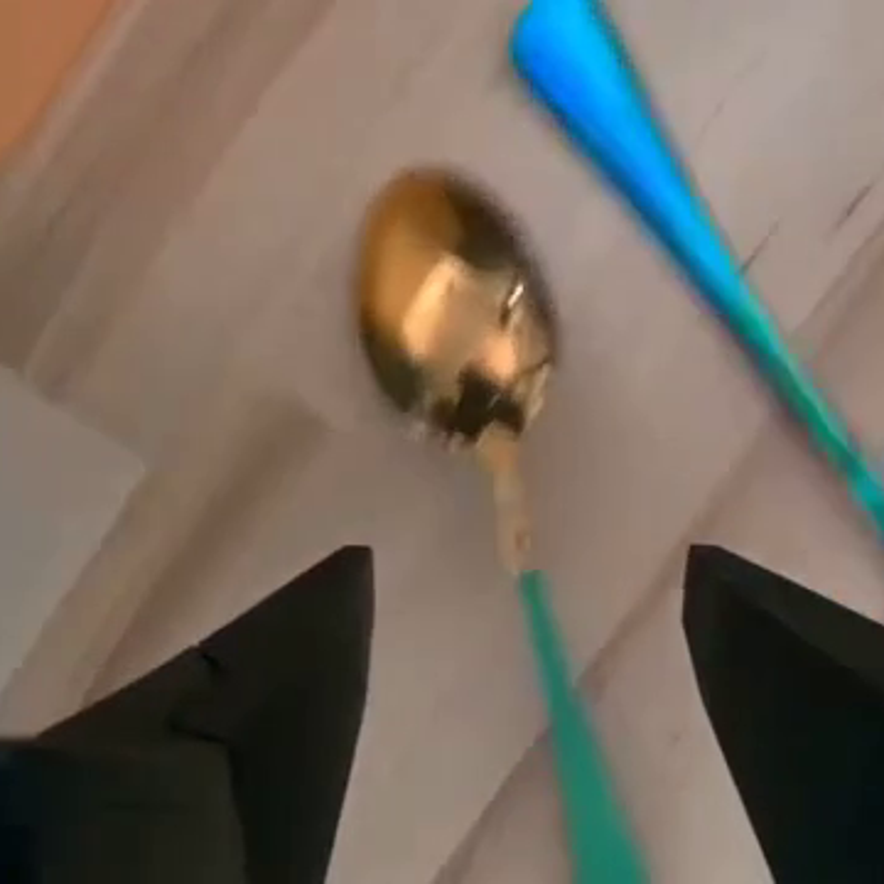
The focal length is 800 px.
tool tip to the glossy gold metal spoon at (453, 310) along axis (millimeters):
44
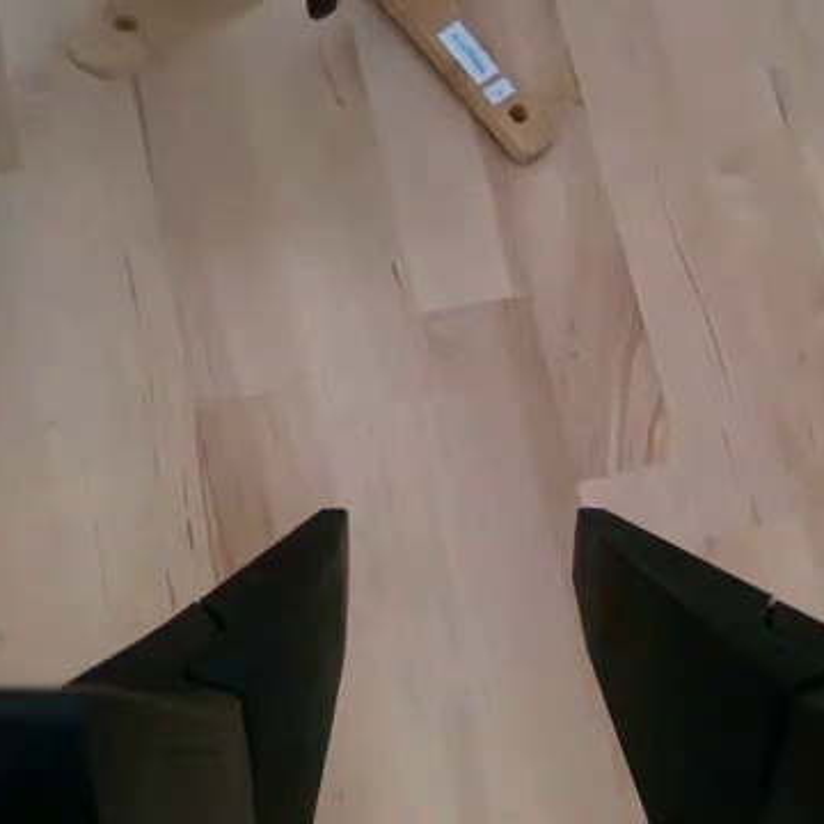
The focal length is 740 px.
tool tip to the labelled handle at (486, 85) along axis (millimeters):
236
